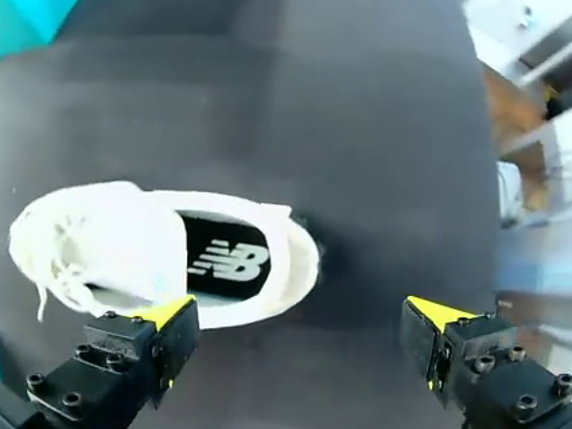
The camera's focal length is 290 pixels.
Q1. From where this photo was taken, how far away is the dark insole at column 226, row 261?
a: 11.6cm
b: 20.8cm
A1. b

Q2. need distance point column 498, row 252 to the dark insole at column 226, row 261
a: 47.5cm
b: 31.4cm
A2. b

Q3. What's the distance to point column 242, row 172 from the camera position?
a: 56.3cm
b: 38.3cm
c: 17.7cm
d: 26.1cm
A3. d

